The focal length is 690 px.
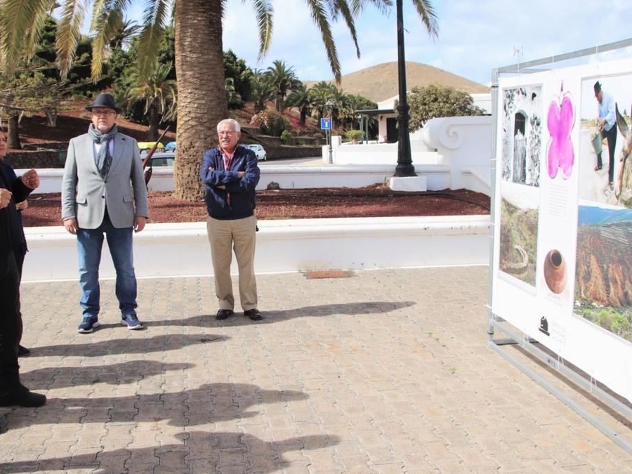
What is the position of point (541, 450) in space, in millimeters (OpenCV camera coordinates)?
(1253, 1186, 3903)

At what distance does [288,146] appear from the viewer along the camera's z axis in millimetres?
58424

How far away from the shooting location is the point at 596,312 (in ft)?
13.2

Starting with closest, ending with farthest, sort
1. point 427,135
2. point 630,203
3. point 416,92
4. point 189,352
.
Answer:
1. point 630,203
2. point 189,352
3. point 427,135
4. point 416,92

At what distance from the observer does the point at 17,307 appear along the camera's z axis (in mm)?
4330

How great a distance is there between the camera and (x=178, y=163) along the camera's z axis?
11127 millimetres

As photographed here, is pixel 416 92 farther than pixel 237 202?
Yes

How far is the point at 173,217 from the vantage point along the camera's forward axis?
9960mm

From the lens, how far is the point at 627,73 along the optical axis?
359cm

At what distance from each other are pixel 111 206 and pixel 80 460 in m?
2.76

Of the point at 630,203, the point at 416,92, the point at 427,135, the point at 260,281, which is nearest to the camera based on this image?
the point at 630,203

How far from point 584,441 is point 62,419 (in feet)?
10.2

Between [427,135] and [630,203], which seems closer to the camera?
[630,203]

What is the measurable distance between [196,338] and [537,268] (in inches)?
114

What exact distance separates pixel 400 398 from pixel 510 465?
3.43 ft

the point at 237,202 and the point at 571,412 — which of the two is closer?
the point at 571,412

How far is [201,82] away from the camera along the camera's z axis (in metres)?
10.8

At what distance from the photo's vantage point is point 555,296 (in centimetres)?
447

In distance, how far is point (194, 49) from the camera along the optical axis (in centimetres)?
1070

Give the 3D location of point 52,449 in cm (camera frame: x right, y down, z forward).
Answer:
(-147, 119, 381)

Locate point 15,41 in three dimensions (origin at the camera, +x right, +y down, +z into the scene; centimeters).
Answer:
(-437, -285, 992)

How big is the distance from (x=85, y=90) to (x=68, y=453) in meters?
46.7

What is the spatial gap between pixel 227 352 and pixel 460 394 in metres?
1.91
